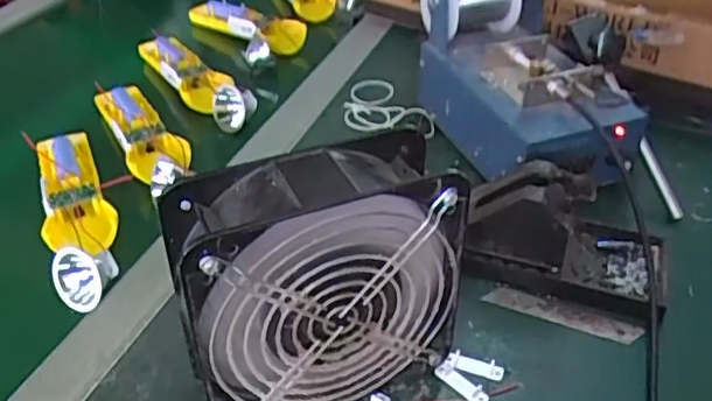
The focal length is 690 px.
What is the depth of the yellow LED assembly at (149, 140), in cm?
62.9
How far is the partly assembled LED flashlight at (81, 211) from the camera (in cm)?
54.7
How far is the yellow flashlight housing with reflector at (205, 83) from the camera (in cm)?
72.8
